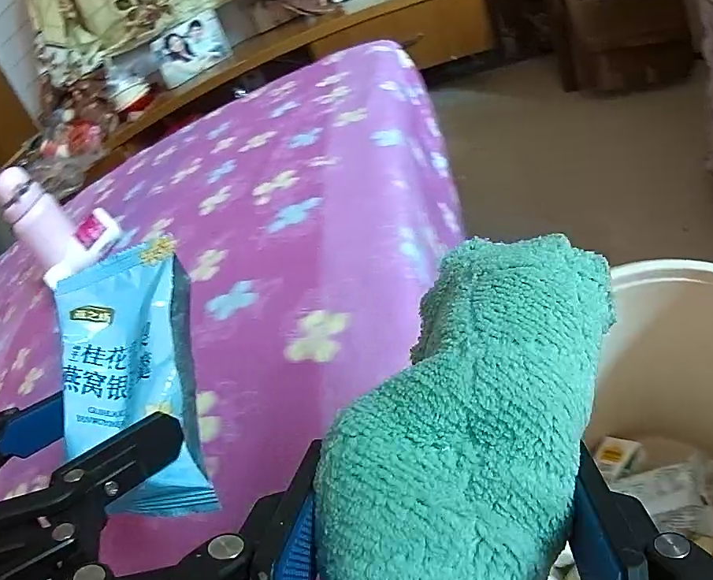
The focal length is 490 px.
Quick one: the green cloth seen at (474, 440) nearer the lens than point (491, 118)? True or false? true
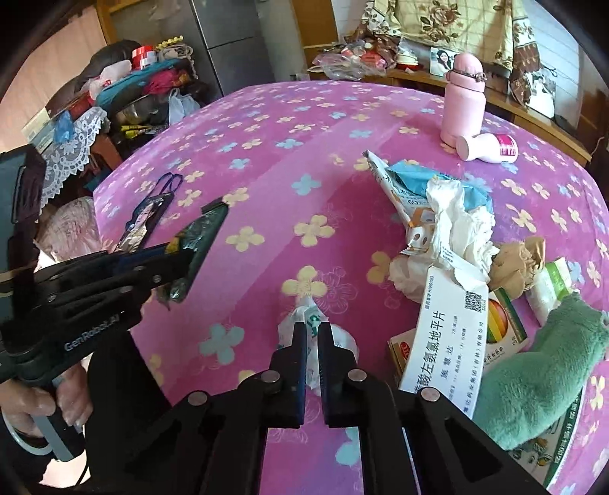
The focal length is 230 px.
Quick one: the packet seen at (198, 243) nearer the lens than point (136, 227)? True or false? true
